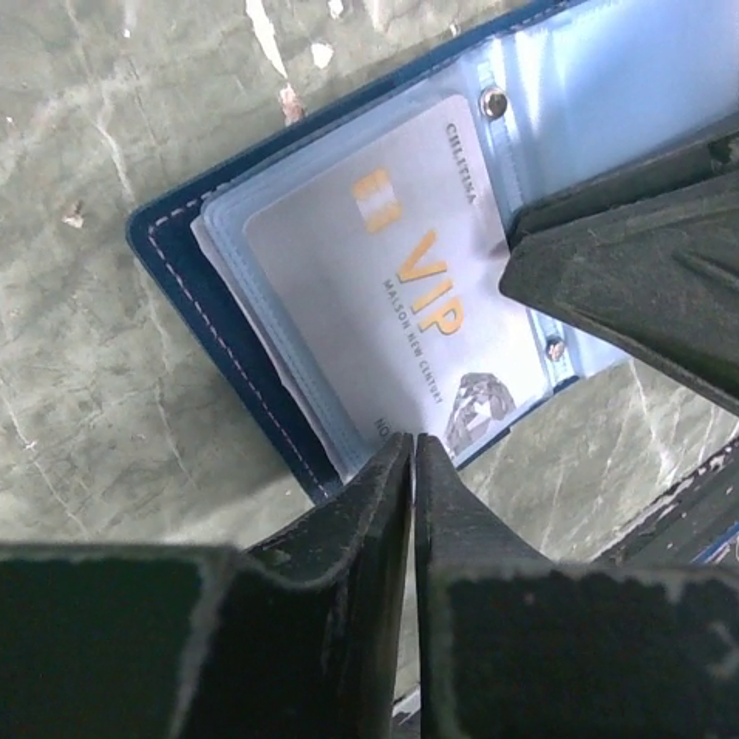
The pale grey credit card seen at (382, 255) has a width of 2.1 in.
As the crow flies, the card holder seen at (602, 81) to the pale grey credit card seen at (382, 255) is 2.6 in.
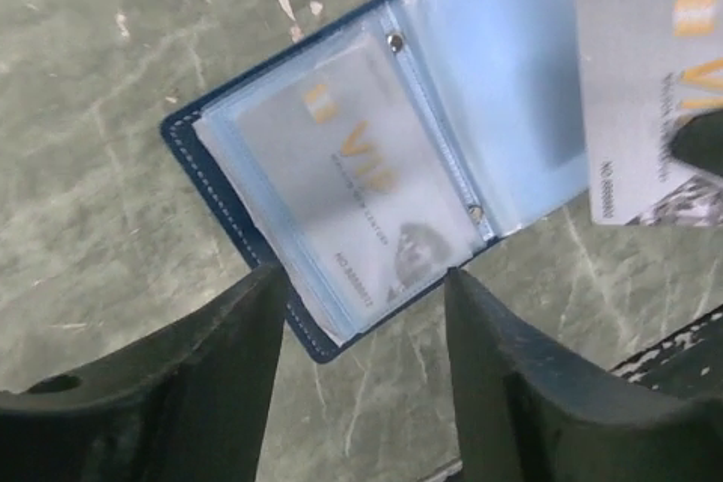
As the crow flies, the pale grey credit card seen at (339, 143) to the card holder seen at (410, 136) is 1.0 in.
